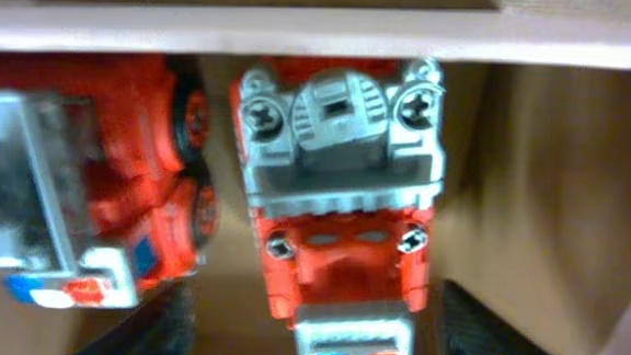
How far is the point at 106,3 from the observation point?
133 millimetres

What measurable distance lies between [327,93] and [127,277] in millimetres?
81

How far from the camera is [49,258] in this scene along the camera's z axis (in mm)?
86

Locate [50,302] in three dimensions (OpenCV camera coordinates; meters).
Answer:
(-0.082, 0.039, 0.107)

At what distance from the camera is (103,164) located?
109 millimetres

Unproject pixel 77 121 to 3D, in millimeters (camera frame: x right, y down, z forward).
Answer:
(-67, -16, 97)

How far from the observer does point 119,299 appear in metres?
0.11

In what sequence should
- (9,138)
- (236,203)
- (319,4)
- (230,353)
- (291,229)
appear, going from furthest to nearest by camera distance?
(230,353) → (236,203) → (319,4) → (291,229) → (9,138)

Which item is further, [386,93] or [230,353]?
[230,353]

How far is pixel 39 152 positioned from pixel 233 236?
0.11 metres

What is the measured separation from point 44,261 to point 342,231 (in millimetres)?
78

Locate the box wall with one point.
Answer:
(307, 30)

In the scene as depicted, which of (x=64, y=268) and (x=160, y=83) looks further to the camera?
(x=160, y=83)

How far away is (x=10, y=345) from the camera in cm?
14.1

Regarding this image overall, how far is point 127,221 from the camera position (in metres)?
0.11

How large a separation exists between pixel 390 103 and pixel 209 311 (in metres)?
0.17

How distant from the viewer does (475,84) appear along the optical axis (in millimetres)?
149

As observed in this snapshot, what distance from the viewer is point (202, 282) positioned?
0.20 m
